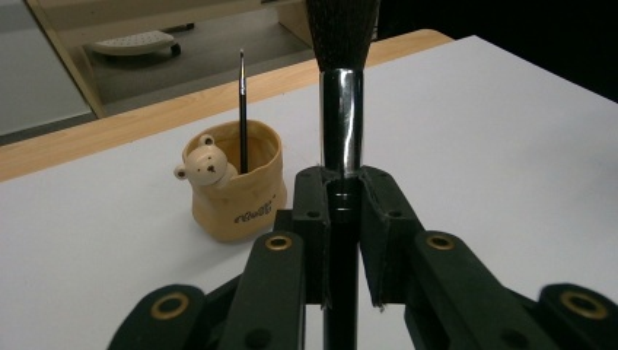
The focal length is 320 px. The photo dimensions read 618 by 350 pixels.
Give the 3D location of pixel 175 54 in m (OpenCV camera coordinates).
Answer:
(-0.749, -0.668, 1.757)

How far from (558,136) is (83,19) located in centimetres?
141.4

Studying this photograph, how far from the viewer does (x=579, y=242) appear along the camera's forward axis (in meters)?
0.284

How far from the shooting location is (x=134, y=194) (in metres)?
0.313

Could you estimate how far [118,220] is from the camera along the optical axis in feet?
0.956

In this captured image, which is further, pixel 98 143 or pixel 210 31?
pixel 210 31

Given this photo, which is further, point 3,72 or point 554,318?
point 3,72

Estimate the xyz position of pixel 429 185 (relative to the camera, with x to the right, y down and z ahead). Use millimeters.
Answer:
(124, 12, 328)

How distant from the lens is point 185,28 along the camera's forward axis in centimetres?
195.7

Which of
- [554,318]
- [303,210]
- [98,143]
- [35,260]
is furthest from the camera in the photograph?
[98,143]

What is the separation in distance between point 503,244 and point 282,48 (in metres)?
1.768

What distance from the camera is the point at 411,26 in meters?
1.435

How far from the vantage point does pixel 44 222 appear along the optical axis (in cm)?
28.9

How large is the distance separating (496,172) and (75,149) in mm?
492

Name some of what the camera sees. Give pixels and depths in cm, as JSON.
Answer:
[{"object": "white bench", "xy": [474, 146], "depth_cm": 37.1}]

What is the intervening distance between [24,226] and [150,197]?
0.109 metres

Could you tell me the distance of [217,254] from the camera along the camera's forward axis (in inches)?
10.64

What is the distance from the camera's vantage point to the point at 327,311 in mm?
90
